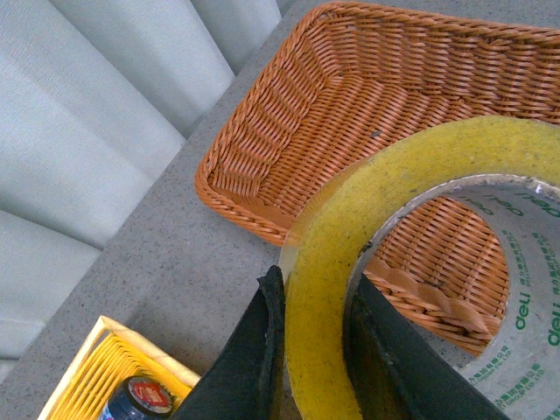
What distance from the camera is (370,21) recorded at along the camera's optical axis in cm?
32.6

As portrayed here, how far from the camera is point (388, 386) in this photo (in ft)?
0.22

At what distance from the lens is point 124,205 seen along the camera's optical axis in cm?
40.2

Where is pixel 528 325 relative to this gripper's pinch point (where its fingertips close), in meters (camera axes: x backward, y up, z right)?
(-0.018, -0.020, 0.076)

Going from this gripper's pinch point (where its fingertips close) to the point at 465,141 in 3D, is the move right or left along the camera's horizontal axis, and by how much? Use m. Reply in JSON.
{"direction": "right", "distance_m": 0.035}

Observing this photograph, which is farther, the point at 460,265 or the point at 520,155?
the point at 460,265

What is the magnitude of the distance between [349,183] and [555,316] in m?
0.09

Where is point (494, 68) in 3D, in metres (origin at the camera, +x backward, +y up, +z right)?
(-0.286, 0.121, 0.178)

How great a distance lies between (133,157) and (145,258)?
0.367 ft

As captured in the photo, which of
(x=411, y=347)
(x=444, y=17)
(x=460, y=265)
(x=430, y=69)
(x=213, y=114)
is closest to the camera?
(x=411, y=347)

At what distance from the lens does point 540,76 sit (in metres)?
0.27

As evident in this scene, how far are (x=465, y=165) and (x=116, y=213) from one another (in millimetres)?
393

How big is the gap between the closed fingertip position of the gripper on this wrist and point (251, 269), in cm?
23.1

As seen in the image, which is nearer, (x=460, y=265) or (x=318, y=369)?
(x=318, y=369)

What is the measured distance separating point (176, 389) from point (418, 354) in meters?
0.26

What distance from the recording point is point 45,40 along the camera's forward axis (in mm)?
278

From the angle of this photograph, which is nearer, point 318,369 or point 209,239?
point 318,369

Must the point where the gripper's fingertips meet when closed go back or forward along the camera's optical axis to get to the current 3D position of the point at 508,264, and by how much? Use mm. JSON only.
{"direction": "forward", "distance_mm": 27}

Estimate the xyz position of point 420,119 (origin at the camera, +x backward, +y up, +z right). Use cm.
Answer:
(-32.5, 9.0, 13.2)

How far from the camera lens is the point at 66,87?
0.30 m

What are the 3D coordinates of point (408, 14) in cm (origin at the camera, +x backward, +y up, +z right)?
(-30.6, 17.8, 11.4)

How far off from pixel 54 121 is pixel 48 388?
0.855 feet

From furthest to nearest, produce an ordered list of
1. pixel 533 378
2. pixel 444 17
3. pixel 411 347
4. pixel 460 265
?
pixel 444 17
pixel 460 265
pixel 533 378
pixel 411 347

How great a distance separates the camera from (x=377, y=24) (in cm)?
32.5

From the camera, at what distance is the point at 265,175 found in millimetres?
356

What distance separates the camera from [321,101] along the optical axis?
0.37 meters

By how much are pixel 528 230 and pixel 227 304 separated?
0.26 meters
